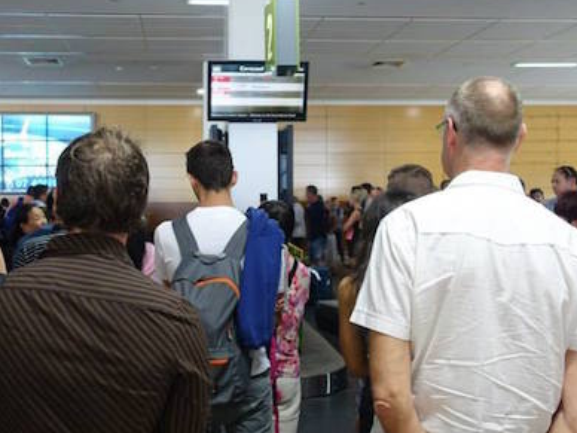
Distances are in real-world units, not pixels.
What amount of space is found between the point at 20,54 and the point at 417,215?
1154 centimetres

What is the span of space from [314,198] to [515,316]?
13.3m

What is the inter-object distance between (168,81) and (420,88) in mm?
5912

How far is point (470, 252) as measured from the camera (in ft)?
5.48

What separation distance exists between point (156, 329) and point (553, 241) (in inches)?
35.7

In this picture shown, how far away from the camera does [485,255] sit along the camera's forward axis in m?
1.67

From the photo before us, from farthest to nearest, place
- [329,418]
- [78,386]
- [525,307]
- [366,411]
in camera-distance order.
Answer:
[329,418] > [366,411] > [525,307] > [78,386]

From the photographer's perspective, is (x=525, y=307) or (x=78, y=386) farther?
(x=525, y=307)

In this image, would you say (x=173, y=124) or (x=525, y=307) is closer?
(x=525, y=307)

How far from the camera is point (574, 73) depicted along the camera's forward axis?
50.0 ft

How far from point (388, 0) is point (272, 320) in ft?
21.7

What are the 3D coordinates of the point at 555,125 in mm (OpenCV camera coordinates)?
(6996, -2392, 20250)

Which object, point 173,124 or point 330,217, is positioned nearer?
point 330,217

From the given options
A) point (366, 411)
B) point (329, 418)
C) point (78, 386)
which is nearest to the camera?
point (78, 386)

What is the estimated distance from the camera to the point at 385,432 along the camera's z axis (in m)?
1.71

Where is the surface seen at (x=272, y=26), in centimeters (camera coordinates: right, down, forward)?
(-12, -140, 549)

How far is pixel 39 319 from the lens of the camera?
136 cm

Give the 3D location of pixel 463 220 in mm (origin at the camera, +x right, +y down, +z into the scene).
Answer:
(384, 10, 1682)

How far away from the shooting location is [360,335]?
210cm

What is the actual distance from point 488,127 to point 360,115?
60.8ft

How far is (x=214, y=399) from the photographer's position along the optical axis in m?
2.67

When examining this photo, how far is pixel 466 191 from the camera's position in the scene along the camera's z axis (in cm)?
173

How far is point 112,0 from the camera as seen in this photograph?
844 centimetres
